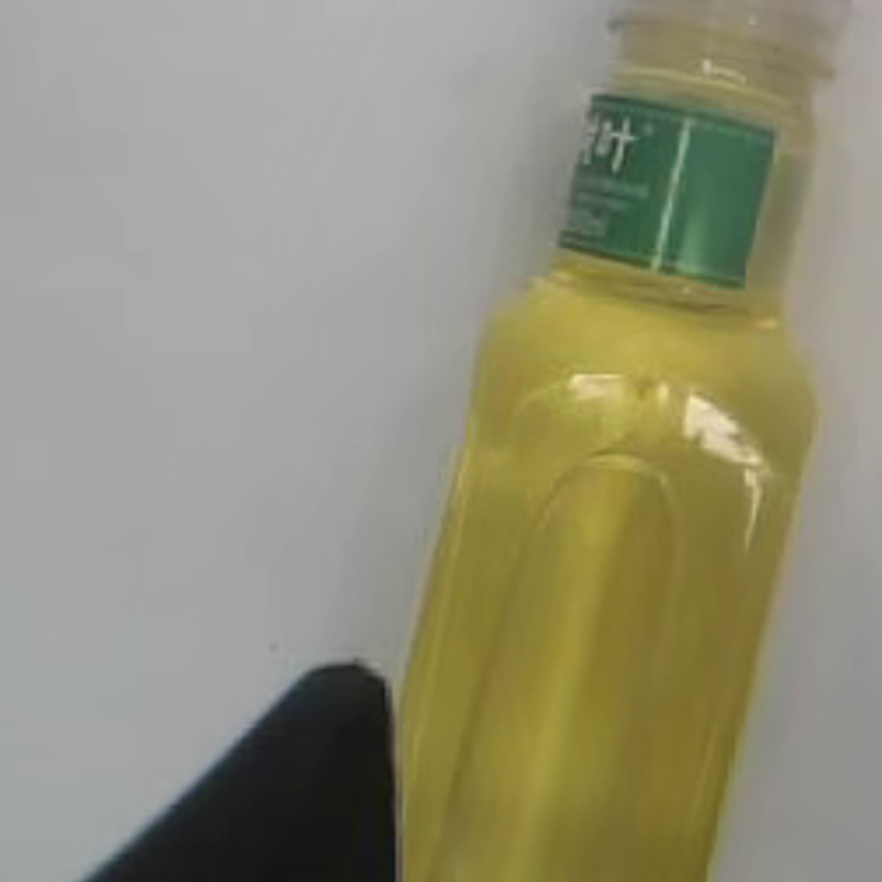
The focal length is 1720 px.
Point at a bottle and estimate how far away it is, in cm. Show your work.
Position in the image: (638, 439)
Edge pixels: (453, 500), (776, 576)
Apparent size = sqrt((776 - 453)^2 + (576 - 500)^2) = 332 px
Actual size ≈ 5.6 cm
Distance = focal length * actual size / apparent size = 1720 * 5.6 / 332 = 29.0 cm
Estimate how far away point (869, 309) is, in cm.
33.2
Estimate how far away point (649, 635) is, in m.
0.283
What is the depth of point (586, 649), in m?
0.282
